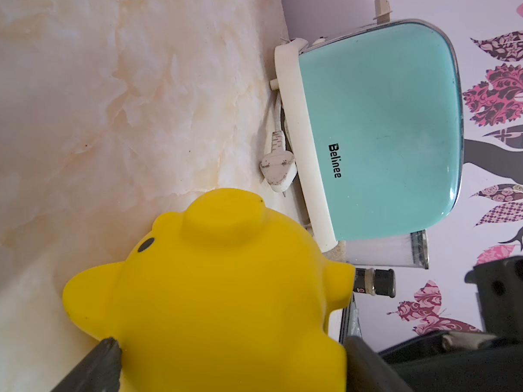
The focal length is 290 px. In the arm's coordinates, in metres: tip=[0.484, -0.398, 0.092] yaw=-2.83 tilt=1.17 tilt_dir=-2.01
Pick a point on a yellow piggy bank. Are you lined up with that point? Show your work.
Yellow piggy bank: pixel (212, 284)
Going straight down, the gripper lands at: (227, 355)
Gap right in the image ≈ -0.006 m
Gap up in the image ≈ 0.021 m
Image right, in the arm's axes = (cos(yaw), sin(yaw)) = (cos(-2.83), sin(-2.83)) = (-0.952, -0.307)
Image up, in the arm's axes = (-sin(yaw), cos(yaw)) = (0.307, -0.952)
Move = gap right × image right + gap up × image up = -0.006 × (-0.952, -0.307) + 0.021 × (0.307, -0.952) = (0.012, -0.018) m
New position = tip + move = (0.484, -0.398) + (0.012, -0.018) = (0.496, -0.416) m
Length of the move = √(0.012² + (-0.018)²) = 0.022 m
Lined up (within 0.02 m)? 0.022 ≥ 0.02, so no
